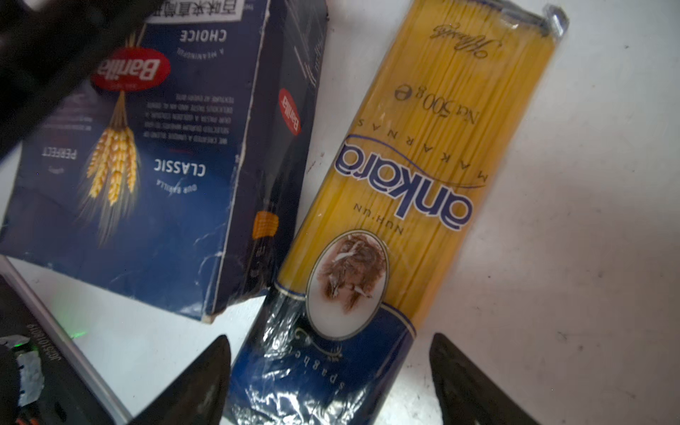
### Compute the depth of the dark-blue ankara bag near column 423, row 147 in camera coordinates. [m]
About 0.128 m.

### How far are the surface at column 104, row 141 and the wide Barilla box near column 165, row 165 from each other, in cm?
Close to 4.1 cm.

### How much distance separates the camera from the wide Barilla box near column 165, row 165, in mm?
About 108 mm from the camera.

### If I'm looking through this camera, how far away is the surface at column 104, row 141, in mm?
It's 118 mm away.

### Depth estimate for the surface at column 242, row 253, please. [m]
About 0.106 m.

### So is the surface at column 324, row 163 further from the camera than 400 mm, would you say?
no

